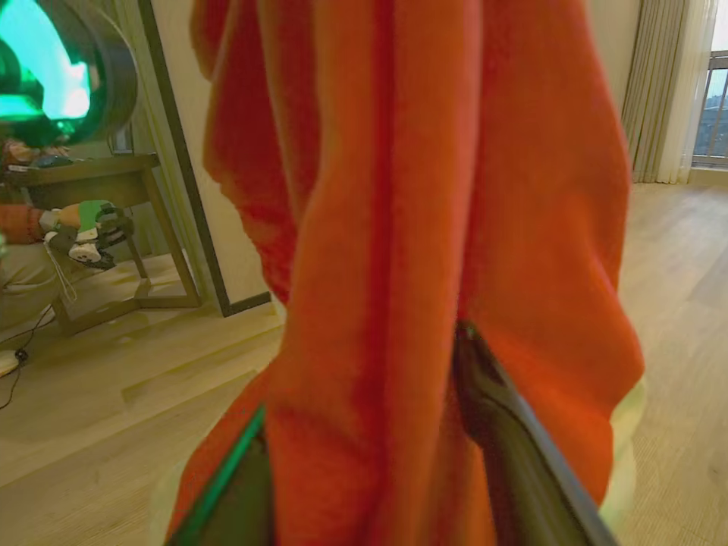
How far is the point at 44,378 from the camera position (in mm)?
1241

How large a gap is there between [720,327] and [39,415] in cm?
205.1

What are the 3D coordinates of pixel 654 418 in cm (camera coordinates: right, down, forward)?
(66.4, 33.5, 81.4)

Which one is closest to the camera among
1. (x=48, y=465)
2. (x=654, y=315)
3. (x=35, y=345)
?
(x=48, y=465)

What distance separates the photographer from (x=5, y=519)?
2.552 feet

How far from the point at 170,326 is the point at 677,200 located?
3322 millimetres

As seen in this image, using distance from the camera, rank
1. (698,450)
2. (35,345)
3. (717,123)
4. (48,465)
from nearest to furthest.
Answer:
(698,450), (48,465), (35,345), (717,123)

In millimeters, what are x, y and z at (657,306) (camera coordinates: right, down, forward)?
(1041, 121, 1267)

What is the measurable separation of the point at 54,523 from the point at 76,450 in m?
0.209

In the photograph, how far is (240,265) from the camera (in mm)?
1517

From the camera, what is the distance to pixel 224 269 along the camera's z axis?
1.487m

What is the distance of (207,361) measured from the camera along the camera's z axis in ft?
4.120

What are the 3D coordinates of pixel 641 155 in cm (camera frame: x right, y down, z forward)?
(235.9, -99.8, 304.9)

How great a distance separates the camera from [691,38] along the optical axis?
2602mm

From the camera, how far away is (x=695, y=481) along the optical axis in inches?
26.20

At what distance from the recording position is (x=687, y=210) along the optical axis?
2359 mm

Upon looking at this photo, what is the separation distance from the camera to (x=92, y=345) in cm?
141.0

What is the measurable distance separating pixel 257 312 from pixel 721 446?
4.767 ft

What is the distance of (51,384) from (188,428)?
0.562 meters

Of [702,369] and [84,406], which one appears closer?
[702,369]

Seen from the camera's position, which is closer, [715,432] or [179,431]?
[715,432]

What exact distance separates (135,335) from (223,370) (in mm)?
480

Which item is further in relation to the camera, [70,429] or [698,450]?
[70,429]
